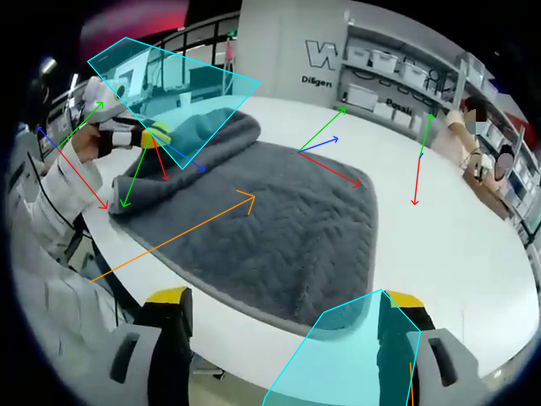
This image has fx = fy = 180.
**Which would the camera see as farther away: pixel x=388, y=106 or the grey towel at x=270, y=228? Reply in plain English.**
Pixel x=388, y=106 is further.

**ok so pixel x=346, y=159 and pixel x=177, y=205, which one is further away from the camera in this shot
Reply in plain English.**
Pixel x=346, y=159 is the more distant one.

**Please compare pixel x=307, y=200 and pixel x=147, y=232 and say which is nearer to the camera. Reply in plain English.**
Pixel x=147, y=232 is in front.

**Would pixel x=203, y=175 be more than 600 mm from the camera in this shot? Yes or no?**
No.

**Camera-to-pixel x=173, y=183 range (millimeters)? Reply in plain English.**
Maybe 240 mm.

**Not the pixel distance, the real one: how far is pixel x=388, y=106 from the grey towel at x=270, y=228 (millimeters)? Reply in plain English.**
Approximately 2390 mm.

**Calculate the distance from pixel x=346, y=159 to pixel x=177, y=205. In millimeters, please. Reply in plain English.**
approx 360 mm

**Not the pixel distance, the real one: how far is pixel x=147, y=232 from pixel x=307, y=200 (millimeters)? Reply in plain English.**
Best guess: 225 mm.

